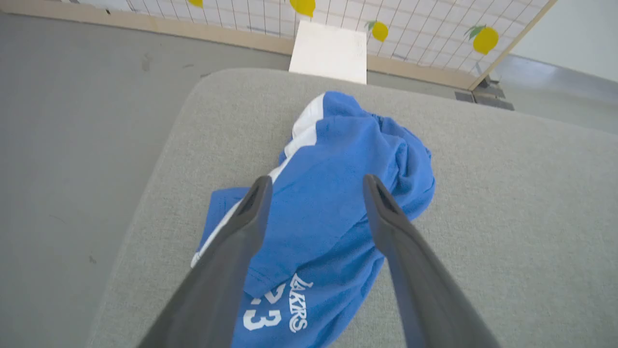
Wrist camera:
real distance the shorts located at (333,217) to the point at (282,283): 0.07 metres
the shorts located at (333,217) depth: 0.20 metres
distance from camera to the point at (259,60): 0.85 metres
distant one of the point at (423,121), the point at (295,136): the point at (423,121)
